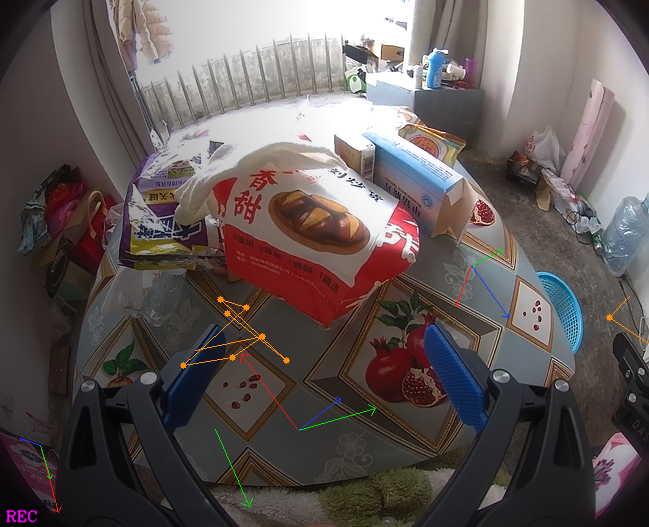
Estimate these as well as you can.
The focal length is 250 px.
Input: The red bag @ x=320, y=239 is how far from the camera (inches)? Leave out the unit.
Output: 7
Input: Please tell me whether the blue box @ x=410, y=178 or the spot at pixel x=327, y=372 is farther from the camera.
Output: blue box @ x=410, y=178
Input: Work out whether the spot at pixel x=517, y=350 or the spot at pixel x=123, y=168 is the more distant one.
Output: spot at pixel x=123, y=168
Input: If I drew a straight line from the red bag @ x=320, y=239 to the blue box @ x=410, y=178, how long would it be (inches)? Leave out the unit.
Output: 6
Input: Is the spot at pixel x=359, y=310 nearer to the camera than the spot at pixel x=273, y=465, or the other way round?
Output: spot at pixel x=273, y=465
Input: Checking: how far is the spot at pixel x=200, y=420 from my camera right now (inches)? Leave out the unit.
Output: 7
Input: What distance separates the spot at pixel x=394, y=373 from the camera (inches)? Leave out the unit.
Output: 8
